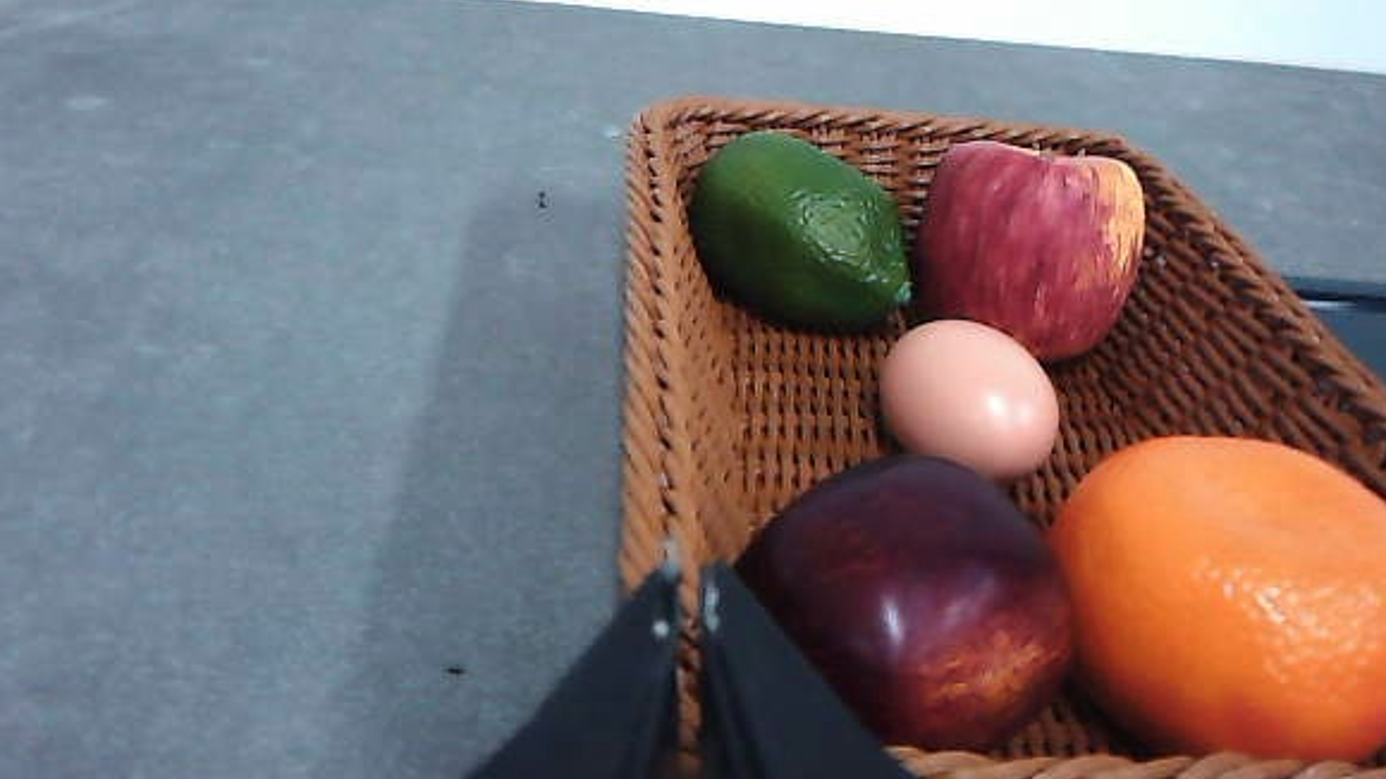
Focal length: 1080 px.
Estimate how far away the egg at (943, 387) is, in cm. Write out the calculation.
Real span ≈ 5.1 cm
Edges: (880, 366), (1057, 425)
Apparent span = sqrt((1057 - 880)^2 + (425 - 366)^2) = 187 px
Depth = focal length * real span / apparent span = 1080 * 5.1 / 187 = 29.5 cm
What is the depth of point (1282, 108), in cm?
67.8
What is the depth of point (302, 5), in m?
0.64
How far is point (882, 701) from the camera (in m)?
0.19
